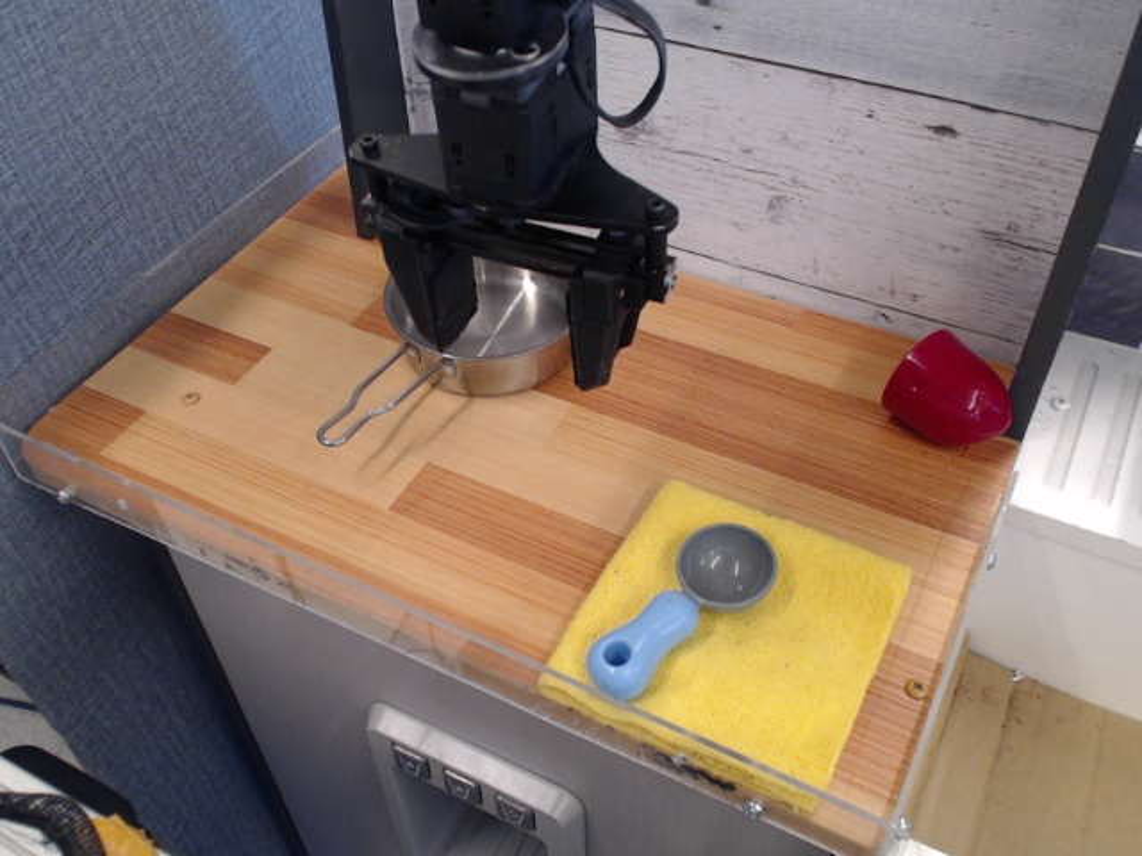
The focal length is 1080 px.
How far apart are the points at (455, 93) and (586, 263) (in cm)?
6.1
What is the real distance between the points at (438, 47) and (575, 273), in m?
0.072
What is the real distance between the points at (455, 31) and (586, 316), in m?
0.088
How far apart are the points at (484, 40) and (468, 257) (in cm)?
10.3
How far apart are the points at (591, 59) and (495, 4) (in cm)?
5.6
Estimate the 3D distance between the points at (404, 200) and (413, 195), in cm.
0.3
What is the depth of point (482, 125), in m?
0.282
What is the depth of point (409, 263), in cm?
33.0
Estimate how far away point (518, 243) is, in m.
0.318
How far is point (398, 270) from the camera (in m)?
0.334
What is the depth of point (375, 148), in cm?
32.1
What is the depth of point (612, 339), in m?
0.319
